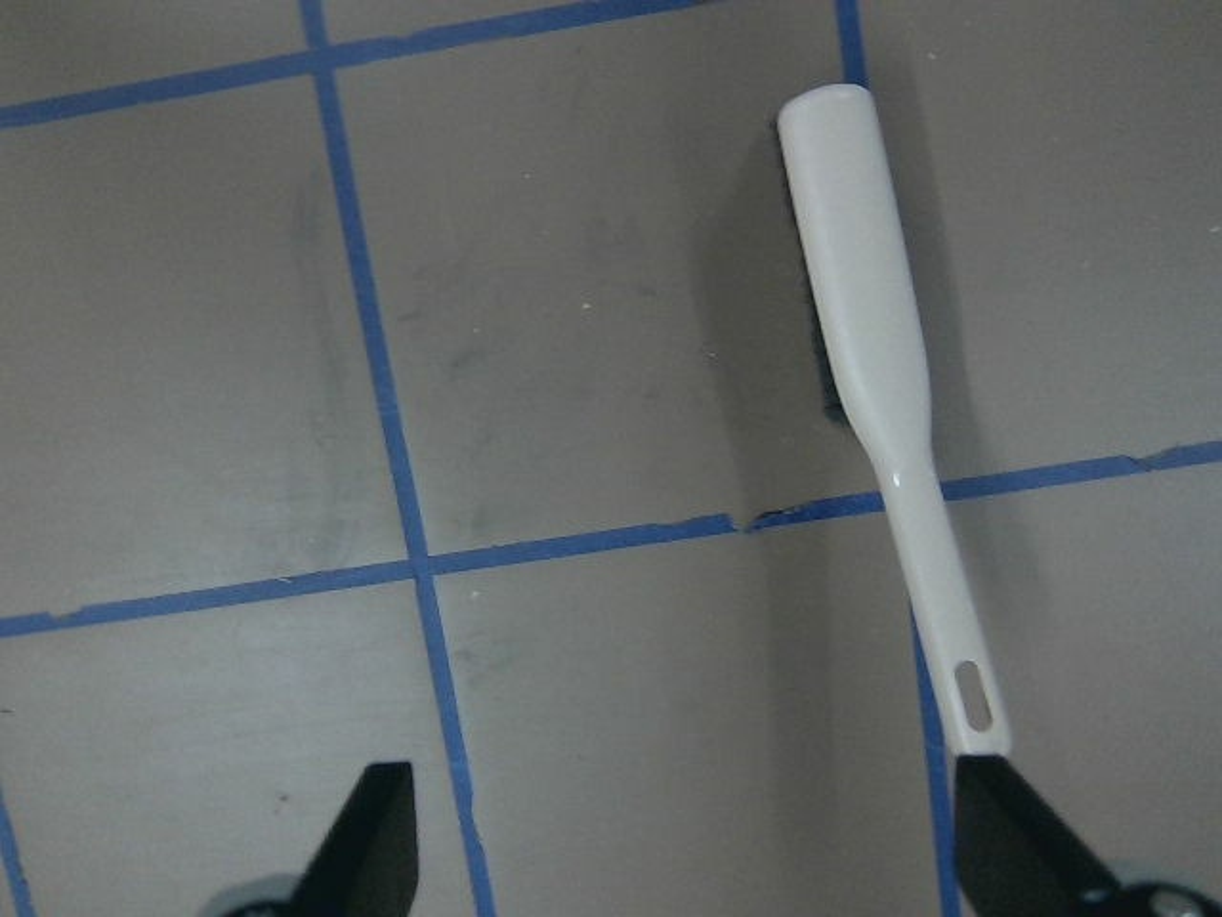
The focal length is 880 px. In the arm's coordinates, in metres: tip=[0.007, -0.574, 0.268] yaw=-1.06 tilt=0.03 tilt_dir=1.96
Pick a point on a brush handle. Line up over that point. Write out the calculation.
Brush handle: at (837, 170)
Where the gripper would land: (660, 529)
Error right in the image ≈ 0.071 m
Error up in the image ≈ 0.154 m
Image right, in the arm's axes = (cos(yaw), sin(yaw)) = (cos(-1.06), sin(-1.06)) = (0.489, -0.872)
Image up, in the arm's axes = (-sin(yaw), cos(yaw)) = (0.872, 0.489)
Move = error right × image right + error up × image up = 0.071 × (0.489, -0.872) + 0.154 × (0.872, 0.489) = (0.169, 0.013) m
Target = tip + move = (0.007, -0.574) + (0.169, 0.013) = (0.176, -0.561) m
Distance to move = √(0.169² + 0.013²) = 0.169 m
Lined up before the move (within 0.02 m)? 0.169 ≥ 0.02, so no
